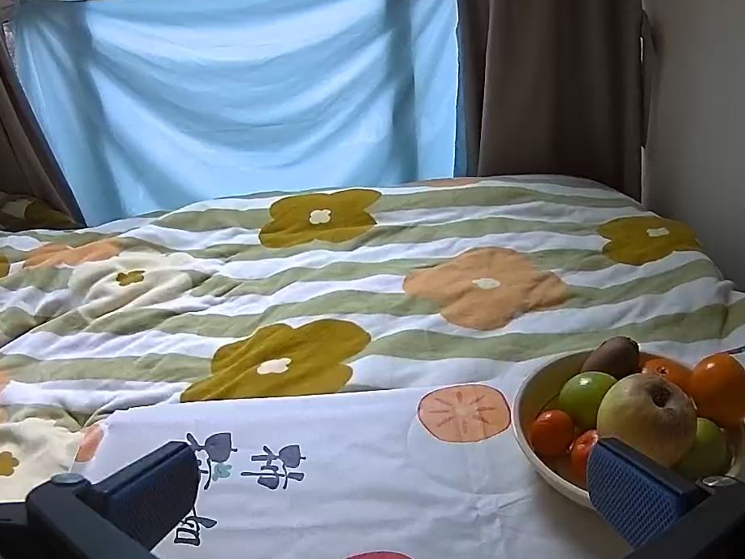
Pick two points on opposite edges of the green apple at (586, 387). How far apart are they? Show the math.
True size ≈ 4.3 cm
Edges: (572, 418), (595, 371)
Size in the image = √((595 − 572)² + (418 − 371)²) = 52 px
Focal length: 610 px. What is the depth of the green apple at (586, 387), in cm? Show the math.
Depth = focal length × true size ÷ size in the image = 610 × 4.3 ÷ 52 = 50.4 cm
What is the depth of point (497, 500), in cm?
44.5
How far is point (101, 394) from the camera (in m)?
0.890
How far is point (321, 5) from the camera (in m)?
1.549
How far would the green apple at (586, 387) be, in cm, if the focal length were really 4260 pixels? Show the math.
Depth = focal length × true size ÷ size in the image = 4260 × 4.3 ÷ 52 = 352.3 cm
